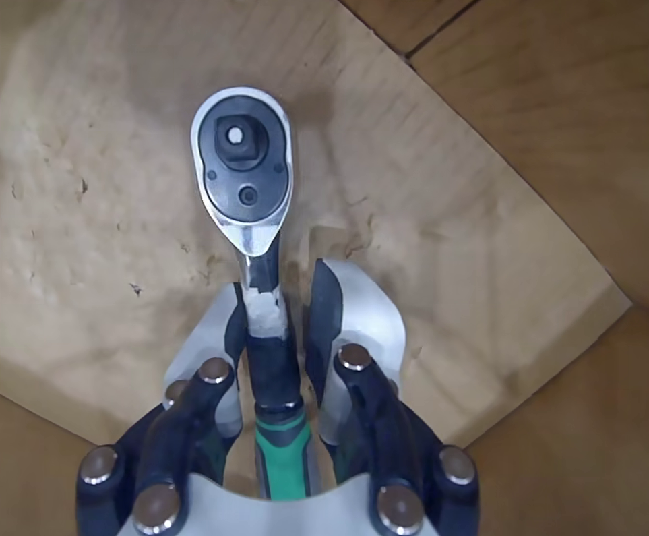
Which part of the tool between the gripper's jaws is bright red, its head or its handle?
Neither; the handle is green and dark.
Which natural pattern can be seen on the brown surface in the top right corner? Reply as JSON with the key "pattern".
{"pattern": "wood grain"}
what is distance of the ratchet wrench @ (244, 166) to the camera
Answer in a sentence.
Its depth is about 3.7 inches.
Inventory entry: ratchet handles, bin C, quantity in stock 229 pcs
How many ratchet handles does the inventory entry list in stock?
229 pcs
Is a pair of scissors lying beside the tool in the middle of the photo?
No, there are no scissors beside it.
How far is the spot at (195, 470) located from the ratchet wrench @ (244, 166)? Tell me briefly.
~3.0 inches
